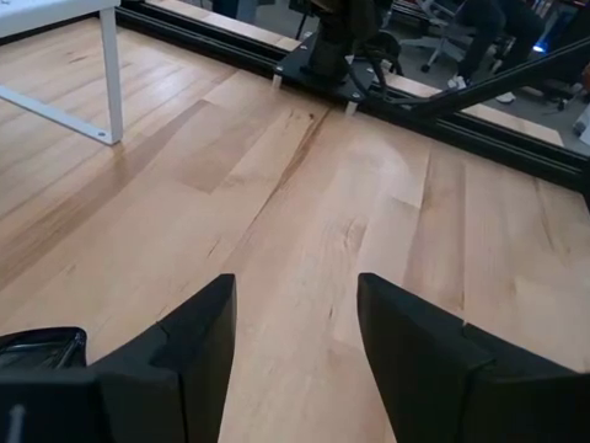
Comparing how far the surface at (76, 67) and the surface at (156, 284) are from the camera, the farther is the surface at (76, 67).
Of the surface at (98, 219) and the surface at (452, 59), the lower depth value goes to the surface at (98, 219).
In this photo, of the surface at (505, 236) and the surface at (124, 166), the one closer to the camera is the surface at (124, 166).
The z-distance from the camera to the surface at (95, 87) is 45 centimetres.
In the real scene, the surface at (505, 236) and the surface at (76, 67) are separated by 54 centimetres, point to point.
